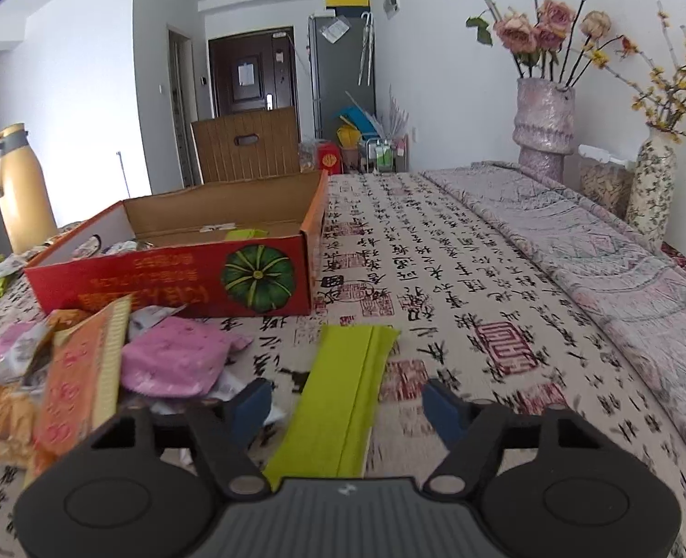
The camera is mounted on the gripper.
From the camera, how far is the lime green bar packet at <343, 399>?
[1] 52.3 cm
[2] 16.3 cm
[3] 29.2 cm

2

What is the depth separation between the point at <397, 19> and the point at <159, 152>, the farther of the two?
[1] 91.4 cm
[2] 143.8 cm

1

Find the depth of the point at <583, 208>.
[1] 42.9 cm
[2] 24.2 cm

1

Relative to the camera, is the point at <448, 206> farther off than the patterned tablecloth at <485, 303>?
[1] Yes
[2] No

1

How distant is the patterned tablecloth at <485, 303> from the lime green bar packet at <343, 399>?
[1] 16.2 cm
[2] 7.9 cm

1

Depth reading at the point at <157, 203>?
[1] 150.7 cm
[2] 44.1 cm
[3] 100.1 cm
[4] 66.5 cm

2

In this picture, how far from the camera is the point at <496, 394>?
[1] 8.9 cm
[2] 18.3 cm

2

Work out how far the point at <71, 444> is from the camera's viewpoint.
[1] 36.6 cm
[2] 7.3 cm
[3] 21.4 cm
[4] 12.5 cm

4

